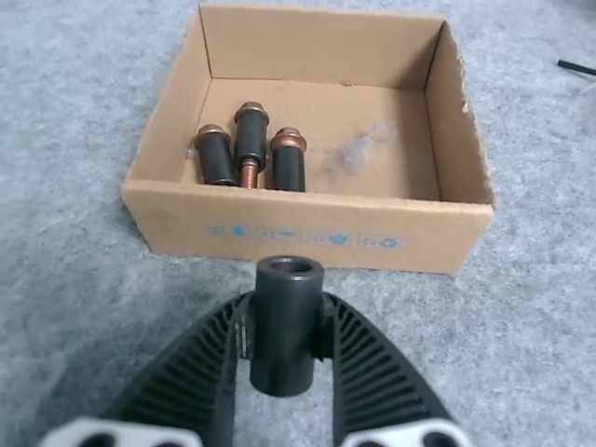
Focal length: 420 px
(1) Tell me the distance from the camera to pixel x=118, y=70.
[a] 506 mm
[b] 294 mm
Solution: b
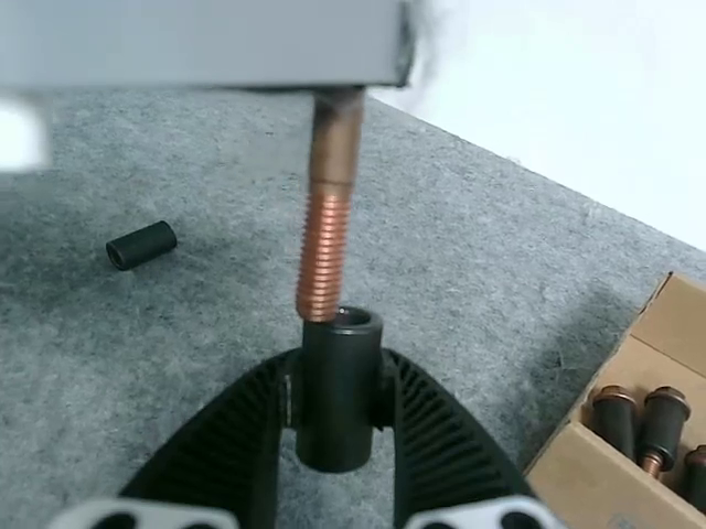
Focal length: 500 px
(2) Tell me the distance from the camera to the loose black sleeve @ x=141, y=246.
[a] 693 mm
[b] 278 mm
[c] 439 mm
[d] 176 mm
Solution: b
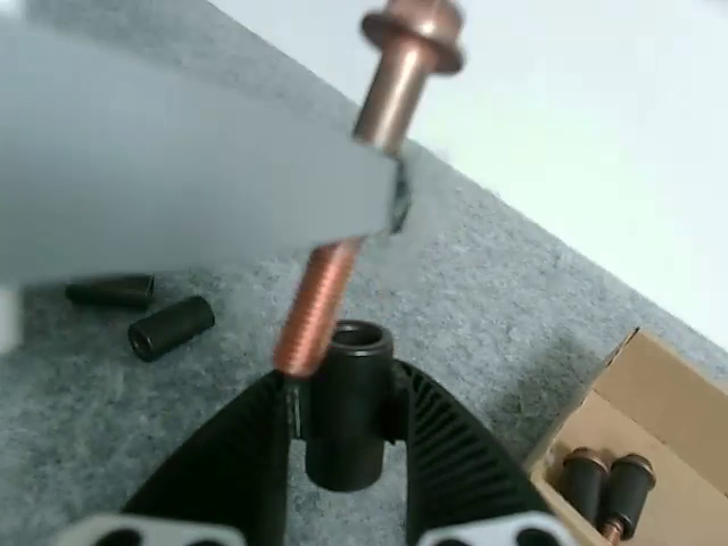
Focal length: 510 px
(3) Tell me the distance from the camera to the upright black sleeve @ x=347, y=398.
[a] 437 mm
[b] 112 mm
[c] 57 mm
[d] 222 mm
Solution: b
